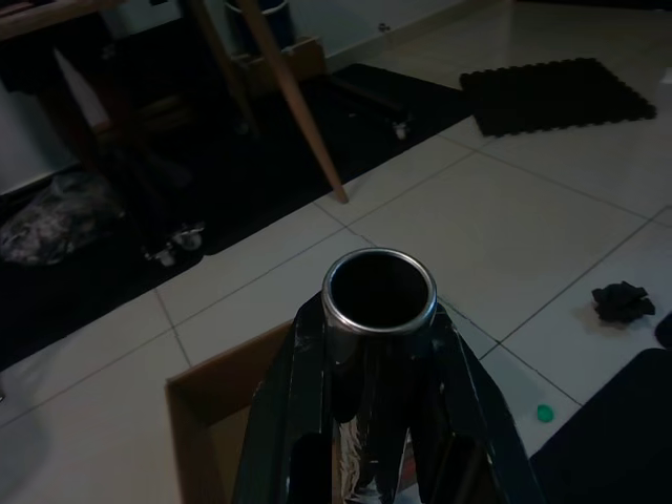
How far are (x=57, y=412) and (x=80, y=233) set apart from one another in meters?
0.552

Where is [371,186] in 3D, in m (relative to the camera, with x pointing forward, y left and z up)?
(1.172, -0.106, 0.185)

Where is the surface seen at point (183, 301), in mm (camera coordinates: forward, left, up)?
(989, 356, -118)

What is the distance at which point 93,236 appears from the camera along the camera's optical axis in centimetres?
123.2

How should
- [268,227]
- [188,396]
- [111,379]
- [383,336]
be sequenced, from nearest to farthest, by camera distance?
[383,336] → [188,396] → [111,379] → [268,227]

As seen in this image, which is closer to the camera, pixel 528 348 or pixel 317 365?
pixel 317 365

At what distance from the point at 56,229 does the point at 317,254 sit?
76.5 cm

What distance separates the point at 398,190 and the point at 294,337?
108.9cm

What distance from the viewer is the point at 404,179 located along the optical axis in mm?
1172

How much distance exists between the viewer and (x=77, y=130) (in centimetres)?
119.5

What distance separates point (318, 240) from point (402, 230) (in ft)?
0.686

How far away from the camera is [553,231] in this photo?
0.913 metres

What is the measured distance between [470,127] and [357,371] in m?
1.382

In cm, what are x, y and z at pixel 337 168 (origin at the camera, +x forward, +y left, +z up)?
(128.2, -1.3, 25.7)

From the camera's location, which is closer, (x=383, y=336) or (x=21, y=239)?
(x=383, y=336)

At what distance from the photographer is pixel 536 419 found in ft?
2.113

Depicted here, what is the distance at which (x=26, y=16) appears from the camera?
63.5cm

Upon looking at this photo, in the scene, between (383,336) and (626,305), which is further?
(626,305)

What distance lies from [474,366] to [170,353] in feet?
2.991

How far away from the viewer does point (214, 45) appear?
4.161 feet

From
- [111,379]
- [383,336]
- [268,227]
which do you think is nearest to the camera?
[383,336]

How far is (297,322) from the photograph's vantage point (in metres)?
0.081

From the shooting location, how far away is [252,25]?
2.902 ft
